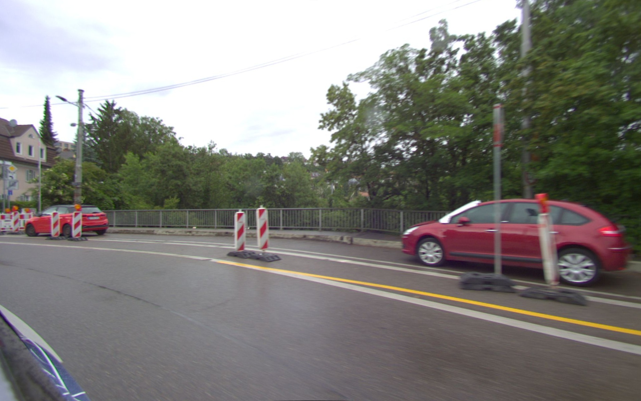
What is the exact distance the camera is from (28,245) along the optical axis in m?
12.4

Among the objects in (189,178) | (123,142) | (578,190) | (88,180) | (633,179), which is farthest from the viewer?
(123,142)

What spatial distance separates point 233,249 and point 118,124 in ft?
206

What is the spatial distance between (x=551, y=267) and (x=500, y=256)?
81 centimetres

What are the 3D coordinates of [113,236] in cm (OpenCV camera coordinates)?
(-960, 172, 1581)

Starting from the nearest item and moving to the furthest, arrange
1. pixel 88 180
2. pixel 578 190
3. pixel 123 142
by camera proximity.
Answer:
pixel 578 190 → pixel 88 180 → pixel 123 142

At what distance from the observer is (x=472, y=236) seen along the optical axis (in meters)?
6.77

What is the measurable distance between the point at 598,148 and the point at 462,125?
132 inches

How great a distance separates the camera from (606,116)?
7.86 m

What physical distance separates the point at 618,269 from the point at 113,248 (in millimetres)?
13060

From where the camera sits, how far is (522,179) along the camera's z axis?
35.2 feet

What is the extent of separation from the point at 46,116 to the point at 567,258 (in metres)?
67.2

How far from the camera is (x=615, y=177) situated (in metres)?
8.72

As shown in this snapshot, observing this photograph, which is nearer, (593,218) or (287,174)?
(593,218)

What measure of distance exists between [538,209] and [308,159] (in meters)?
9.76

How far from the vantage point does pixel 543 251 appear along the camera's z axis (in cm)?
593

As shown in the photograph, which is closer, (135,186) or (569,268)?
(569,268)

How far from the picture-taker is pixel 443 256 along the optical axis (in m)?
7.24

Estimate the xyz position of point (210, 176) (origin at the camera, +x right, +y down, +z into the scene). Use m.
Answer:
(-14.02, -3.00, 44.44)

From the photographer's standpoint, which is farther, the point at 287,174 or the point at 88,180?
the point at 287,174

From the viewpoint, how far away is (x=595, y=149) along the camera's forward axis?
27.5 feet

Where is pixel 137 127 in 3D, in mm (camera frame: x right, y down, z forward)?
(-35530, -13927, 66325)

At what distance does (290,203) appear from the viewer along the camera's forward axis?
41.5 metres
